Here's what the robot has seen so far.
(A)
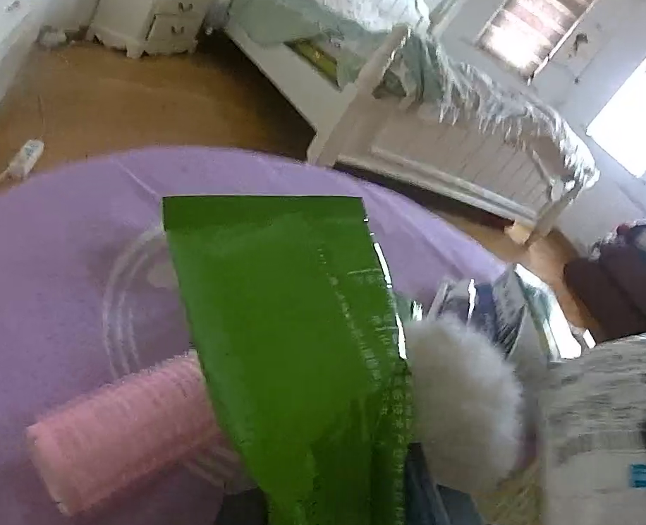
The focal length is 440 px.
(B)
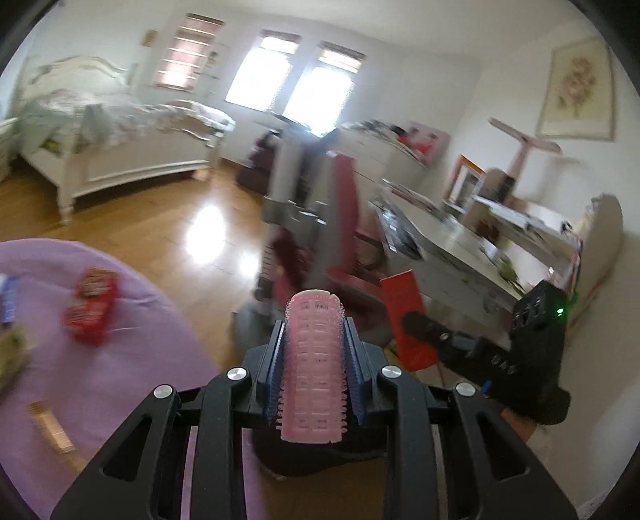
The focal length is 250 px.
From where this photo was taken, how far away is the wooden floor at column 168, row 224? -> It's 56.4 in away.
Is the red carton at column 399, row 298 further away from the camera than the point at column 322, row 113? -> nope
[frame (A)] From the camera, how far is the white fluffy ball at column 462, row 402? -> Roughly 4.6 in from the viewpoint.
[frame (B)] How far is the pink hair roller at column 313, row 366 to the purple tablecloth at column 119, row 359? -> That's roughly 8.5 in.
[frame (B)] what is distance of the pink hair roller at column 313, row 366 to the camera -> Looks like 3.8 in.
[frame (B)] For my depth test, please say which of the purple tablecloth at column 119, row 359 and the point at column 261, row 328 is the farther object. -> Farther: the point at column 261, row 328
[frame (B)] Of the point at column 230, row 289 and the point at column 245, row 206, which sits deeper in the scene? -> The point at column 245, row 206 is the more distant one.
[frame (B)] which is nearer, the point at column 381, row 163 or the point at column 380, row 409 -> The point at column 380, row 409 sits closer.
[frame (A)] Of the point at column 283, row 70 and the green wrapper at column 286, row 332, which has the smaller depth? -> The green wrapper at column 286, row 332 is nearer the lens.
